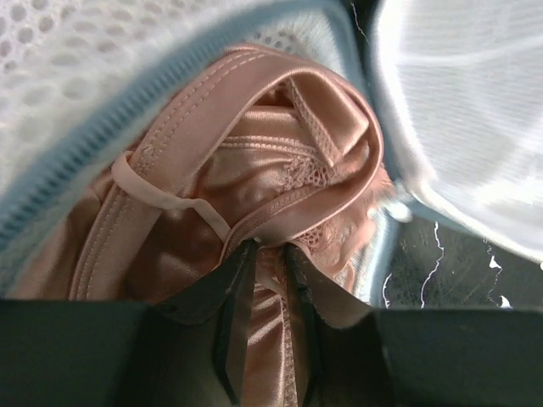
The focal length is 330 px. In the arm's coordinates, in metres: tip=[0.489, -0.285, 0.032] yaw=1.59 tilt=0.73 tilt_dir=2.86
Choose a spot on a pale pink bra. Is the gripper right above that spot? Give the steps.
Pale pink bra: at (263, 153)
Going straight down, the gripper lands at: (268, 249)
Gap right in the picture ~ -0.006 m
Gap up in the picture ~ 0.043 m
Picture right, in the arm's axes = (cos(yaw), sin(yaw)) = (cos(1.59), sin(1.59)) = (-0.019, 1.000)
Picture up, in the arm's axes = (-sin(yaw), cos(yaw)) = (-1.000, -0.019)
Move = gap right * picture right + gap up * picture up = -0.006 * (-0.019, 1.000) + 0.043 * (-1.000, -0.019) = (-0.043, -0.007) m
New position = tip + move = (0.489, -0.285) + (-0.043, -0.007) = (0.446, -0.292) m
Distance to move = sqrt((-0.043)**2 + (-0.007)**2) = 0.044 m
Lined up (within 0.02 m)? 0.044 >= 0.02, so no
